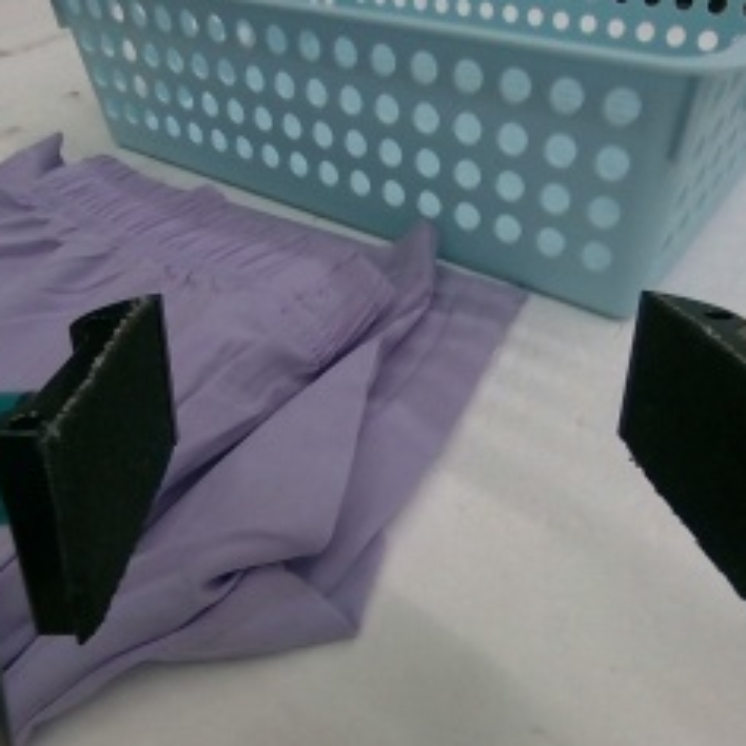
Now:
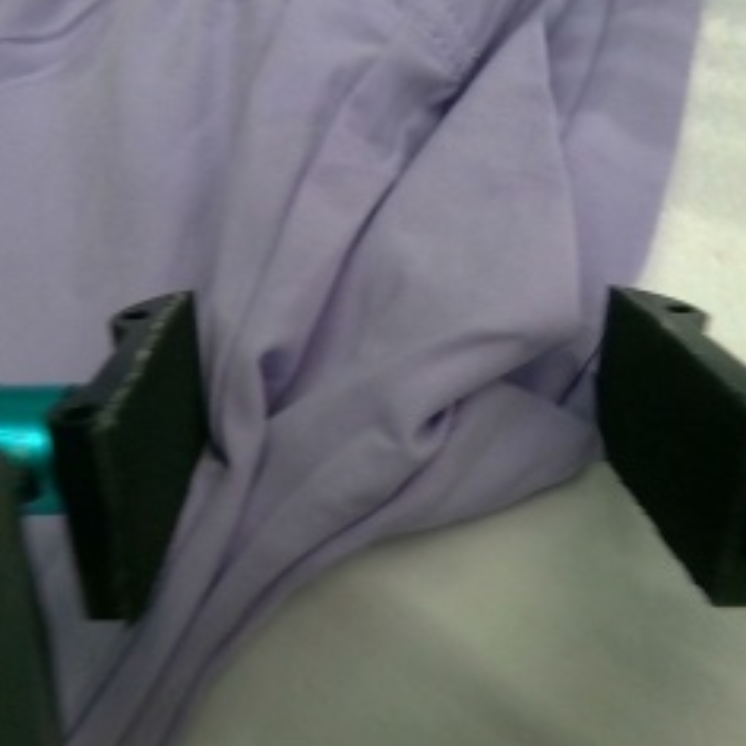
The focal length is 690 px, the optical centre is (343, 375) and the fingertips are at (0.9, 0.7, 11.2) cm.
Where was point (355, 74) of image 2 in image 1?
[240, 348]
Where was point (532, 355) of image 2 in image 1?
[298, 553]
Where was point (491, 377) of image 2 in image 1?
[274, 563]
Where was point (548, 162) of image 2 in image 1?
[348, 433]
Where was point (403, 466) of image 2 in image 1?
[190, 604]
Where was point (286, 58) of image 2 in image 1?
[200, 330]
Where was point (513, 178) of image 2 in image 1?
[322, 439]
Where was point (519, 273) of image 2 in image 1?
[301, 498]
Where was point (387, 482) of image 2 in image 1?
[180, 613]
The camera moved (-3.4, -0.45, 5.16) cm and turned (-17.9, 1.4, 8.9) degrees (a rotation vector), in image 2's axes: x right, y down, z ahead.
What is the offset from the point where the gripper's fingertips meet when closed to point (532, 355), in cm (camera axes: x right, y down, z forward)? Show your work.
In image 1: (298, 553)
Lens distortion: small
Without the rotation = (298, 553) rotated by (17.9, -1.4, -8.9) degrees = (293, 340)
Parallax in x = 293 - 532 = -239 px
Pixels from centre = 293 - 343 = -50 px
Depth = (focal length · move right - pixels from centre · move ahead) / parallax = (690 · (-3.4) - (-50) · 5.16) / (-239) = (-2346 - (-258)) / (-239) = -2088 / (-239) = 8.7 cm
Right of the camera = (x - centre x) · depth / focal length = (532 - 343) · 8.7 / 690 = 2.4 cm
Down from the camera = (y - centre y) · depth / focal length = (355 - 375) · 8.7 / 690 = -0.3 cm
From the fingertips = (right, down, depth) - fingertips = (2.4, -0.3, 8.7) - (0.9, 0.7, 11.2) = (1.5, -1.0, -2.5) cm
Between the fingers? maybe
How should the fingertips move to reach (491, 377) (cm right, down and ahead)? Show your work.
In image 1: (274, 563)
Lens distortion: small
Without the rotation = (274, 563) rotated by (17.9, -1.4, -8.9) degrees = (272, 353)
Parallax in x = 272 - 491 = -219 px
Pixels from centre = 272 - 343 = -71 px
Depth = (focal length · move right - pixels from centre · move ahead) / parallax = (690 · (-3.4) - (-71) · 5.16) / (-219) = (-2346 - (-366.36)) / (-219) = -1979.64 / (-219) = 9.0 cm
Right of the camera = (x - centre x) · depth / focal length = (491 - 343) · 9.0 / 690 = 1.9 cm
Down from the camera = (y - centre y) · depth / focal length = (377 - 375) · 9.0 / 690 = 0.0 cm
From the fingertips = (right, down, depth) - fingertips = (1.9, 0.0, 9.0) - (0.9, 0.7, 11.2) = (1.0, -0.7, -2.2) cm
Between the fingers? maybe
